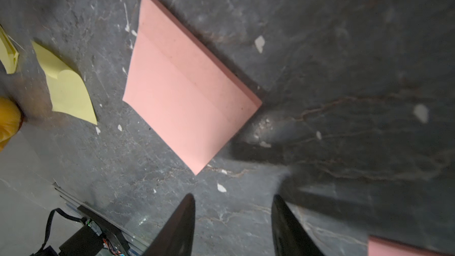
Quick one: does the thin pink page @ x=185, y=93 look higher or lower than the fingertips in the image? higher
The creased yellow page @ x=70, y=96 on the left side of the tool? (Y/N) Y
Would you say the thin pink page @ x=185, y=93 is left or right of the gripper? left
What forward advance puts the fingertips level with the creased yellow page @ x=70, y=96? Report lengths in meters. approximately 0.11 m
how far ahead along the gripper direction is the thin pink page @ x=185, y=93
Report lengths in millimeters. approximately 30 mm
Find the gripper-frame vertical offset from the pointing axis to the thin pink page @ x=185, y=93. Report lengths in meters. up 0.05 m
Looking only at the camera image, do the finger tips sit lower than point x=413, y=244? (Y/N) N
